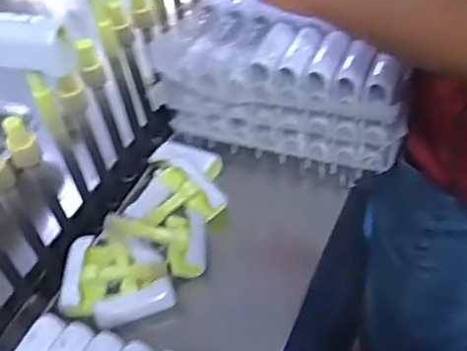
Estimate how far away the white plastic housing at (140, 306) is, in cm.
59.9
